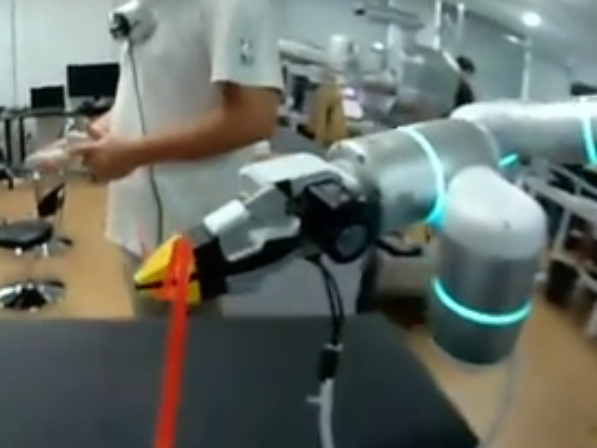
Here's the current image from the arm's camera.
Q: From where this photo was taken, how far away is the point at (7, 98)?
(A) 4.12 m
(B) 2.56 m
(C) 1.59 m
A: A
Q: Is the point at (69, 43) farther from the camera than the point at (152, 320), or is it the other way around?
(A) the point at (152, 320)
(B) the point at (69, 43)
A: B
Q: The point at (511, 36) or the point at (216, 342), which one's closer?
(A) the point at (511, 36)
(B) the point at (216, 342)
A: B
Q: What's the length of the vector from the point at (216, 342) to the point at (152, 320)?
(A) 0.12 m
(B) 1.20 m
(C) 0.55 m
(D) 0.25 m
A: A
Q: The point at (87, 12) or the point at (327, 340), farther from camera?
(A) the point at (327, 340)
(B) the point at (87, 12)
A: B
Q: Distance between the point at (87, 12) and the point at (69, 43) please
(A) 0.37 m
(B) 0.81 m
(C) 0.17 m
A: A
